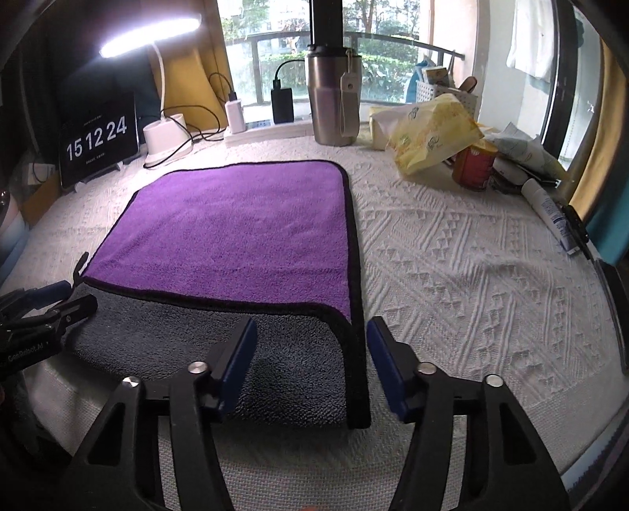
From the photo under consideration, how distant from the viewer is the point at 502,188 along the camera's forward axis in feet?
0.84

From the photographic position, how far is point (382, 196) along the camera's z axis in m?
0.25

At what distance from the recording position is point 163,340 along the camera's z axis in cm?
13.1

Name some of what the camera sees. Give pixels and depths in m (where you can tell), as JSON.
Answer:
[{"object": "tube", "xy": [550, 212]}, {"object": "yellow bag", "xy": [429, 134], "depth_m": 0.221}, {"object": "towel", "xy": [236, 228], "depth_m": 0.214}, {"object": "red can", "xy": [474, 165], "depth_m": 0.237}]

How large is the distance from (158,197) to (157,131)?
8.50 inches

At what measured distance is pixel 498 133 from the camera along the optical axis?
23.9 cm

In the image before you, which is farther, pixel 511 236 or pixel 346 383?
pixel 511 236

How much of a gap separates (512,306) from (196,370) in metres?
0.21

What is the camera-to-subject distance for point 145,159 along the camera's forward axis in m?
0.40

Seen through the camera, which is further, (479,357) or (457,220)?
(457,220)

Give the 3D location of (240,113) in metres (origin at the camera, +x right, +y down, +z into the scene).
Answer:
(-0.121, -0.246, 0.351)

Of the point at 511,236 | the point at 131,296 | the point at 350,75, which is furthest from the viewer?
the point at 350,75

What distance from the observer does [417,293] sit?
6.35 inches

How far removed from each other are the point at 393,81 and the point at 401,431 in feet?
8.22

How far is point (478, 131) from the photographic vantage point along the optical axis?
18.6 cm

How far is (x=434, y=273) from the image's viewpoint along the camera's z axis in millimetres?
172

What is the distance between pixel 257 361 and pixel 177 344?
0.06 metres

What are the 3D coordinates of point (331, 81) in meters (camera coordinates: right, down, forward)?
(0.029, -0.247, 0.277)
